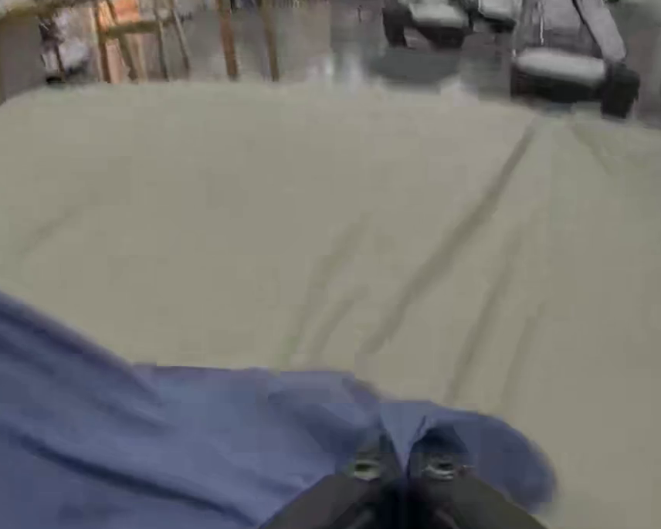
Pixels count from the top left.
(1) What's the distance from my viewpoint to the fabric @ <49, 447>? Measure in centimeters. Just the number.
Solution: 22.4
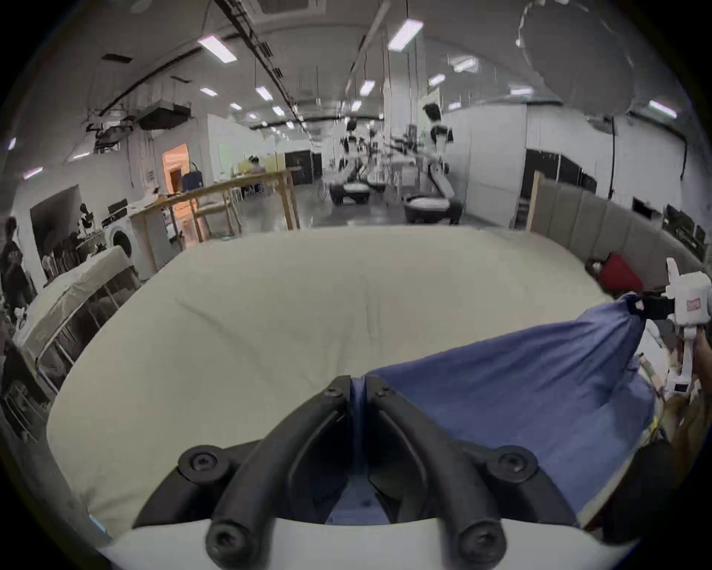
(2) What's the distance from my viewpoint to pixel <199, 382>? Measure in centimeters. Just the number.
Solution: 27.4
